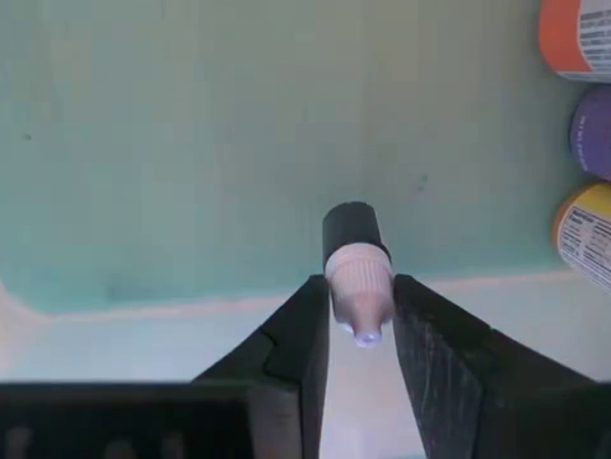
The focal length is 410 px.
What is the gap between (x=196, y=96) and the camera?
5.05 inches

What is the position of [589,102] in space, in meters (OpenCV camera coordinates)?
(0.087, -0.039, 0.124)

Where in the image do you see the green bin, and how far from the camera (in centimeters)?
[163,152], 13.4 centimeters

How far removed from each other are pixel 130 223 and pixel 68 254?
2.6cm

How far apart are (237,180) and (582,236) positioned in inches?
4.44

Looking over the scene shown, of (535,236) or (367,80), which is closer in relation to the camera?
(367,80)

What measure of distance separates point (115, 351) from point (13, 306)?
0.039 metres

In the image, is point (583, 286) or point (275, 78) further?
point (583, 286)

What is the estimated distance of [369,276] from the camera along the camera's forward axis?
9.9cm

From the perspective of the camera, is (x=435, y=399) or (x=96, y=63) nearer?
(x=435, y=399)

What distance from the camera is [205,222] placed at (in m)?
0.143

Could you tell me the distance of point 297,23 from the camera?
0.398 feet

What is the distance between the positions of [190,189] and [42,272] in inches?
2.47

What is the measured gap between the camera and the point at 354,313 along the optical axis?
93 millimetres

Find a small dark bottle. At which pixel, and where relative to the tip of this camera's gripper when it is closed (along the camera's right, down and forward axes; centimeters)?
(353, 260), offset (-0.1, -1.1, -0.7)

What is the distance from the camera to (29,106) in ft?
0.421

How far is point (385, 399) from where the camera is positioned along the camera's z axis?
17.1cm

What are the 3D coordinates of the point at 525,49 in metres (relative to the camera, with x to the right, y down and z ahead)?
(0.067, -0.055, 0.125)

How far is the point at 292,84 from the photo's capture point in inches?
5.02
